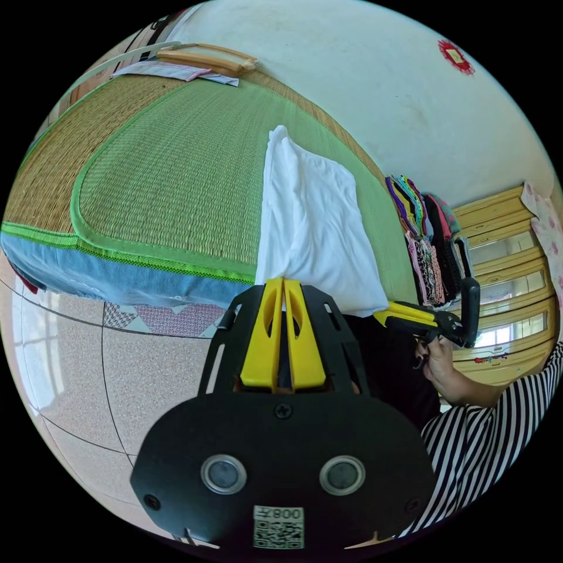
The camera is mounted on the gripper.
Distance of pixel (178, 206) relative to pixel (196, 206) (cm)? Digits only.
2.5
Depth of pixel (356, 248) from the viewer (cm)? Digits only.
37.3
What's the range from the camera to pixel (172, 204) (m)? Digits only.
0.173
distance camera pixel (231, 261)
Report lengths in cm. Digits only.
20.8
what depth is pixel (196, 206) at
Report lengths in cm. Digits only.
19.3
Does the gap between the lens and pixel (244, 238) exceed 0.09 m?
Yes.
